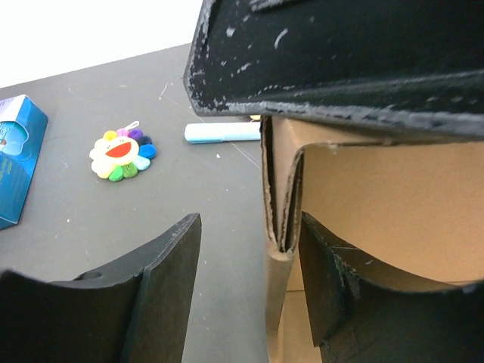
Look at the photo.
Would the flower toy at pixel (125, 151) remain out ahead of the end effector after it moves 100 mm forward? (yes/no)

yes

Tell me how far into the scene the box at pixel (23, 120) sits, measured from the camera. (in mm)

358 mm

How far to the left or right of where the gripper is pointing is the box at pixel (23, 120) in mm?

left 276 mm

How far does the flower toy at pixel (125, 151) sit to either side of the jaws in mm?

left 138 mm

